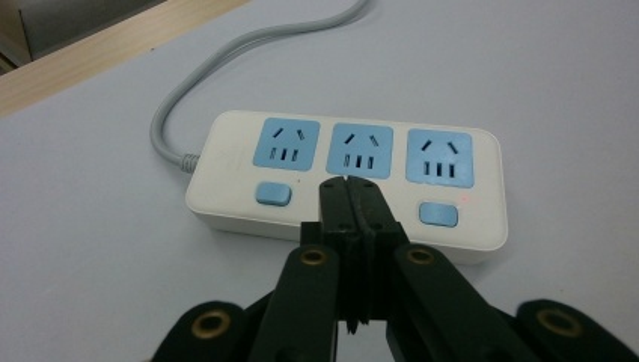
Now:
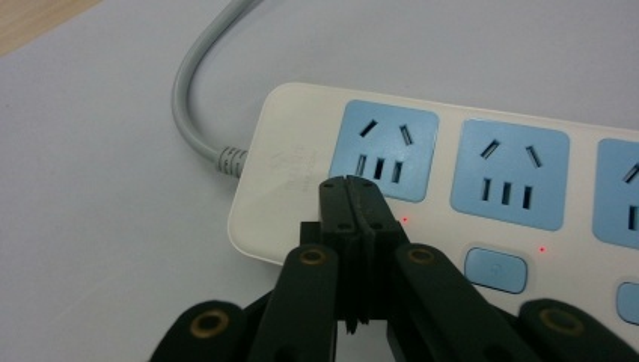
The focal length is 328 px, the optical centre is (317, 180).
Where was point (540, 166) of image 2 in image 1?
[377, 146]
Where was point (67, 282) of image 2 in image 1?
[56, 265]
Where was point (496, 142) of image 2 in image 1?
[353, 135]
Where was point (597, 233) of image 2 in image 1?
[408, 177]
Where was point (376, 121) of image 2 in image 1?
[282, 128]
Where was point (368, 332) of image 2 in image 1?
hidden
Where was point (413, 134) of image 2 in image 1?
[305, 134]
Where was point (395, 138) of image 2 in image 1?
[294, 136]
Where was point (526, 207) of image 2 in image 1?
[370, 168]
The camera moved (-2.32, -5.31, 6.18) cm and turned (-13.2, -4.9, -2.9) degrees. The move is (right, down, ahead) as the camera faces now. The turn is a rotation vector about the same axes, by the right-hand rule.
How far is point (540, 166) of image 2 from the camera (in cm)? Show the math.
Match in image 1: (377, 146)
Lens distortion: small
With the camera's turn undone = (377, 146) rotated by (13.2, 4.9, 2.9) degrees = (414, 69)
Disparity in x = 414 - 540 = -126 px
Pixels from centre = 414 - 317 = 97 px
Depth = (focal length * move right - pixels from centre * move ahead) / disparity = (328 * (-2.32) - 97 * 6.18) / (-126) = (-760.96 - 599.46) / (-126) = -1360.42 / (-126) = 10.8 cm
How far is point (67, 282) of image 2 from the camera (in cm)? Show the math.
Match in image 1: (56, 265)
Lens distortion: small
With the camera's turn undone = (56, 265) rotated by (13.2, 4.9, 2.9) degrees = (103, 174)
Disparity in y = 174 - 282 = -108 px
Pixels from centre = 174 - 180 = -6 px
Depth = (focal length * move down - pixels from centre * move ahead) / disparity = (328 * (-5.31) - (-6) * 6.18) / (-108) = (-1741.68 - (-37.08)) / (-108) = -1704.6 / (-108) = 15.8 cm
